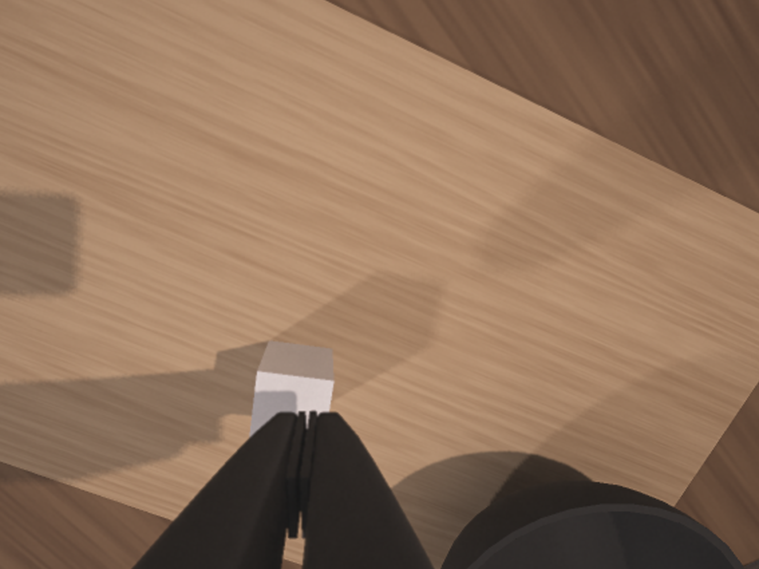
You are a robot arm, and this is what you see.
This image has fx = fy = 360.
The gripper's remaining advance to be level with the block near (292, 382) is 0.6 in.
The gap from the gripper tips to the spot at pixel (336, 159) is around 3.7 in.
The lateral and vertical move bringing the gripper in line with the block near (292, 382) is 0.3 in left and 0.3 in up.
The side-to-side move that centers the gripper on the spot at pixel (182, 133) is 1.9 in left.
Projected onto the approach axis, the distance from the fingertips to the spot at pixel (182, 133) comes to 1.6 in.
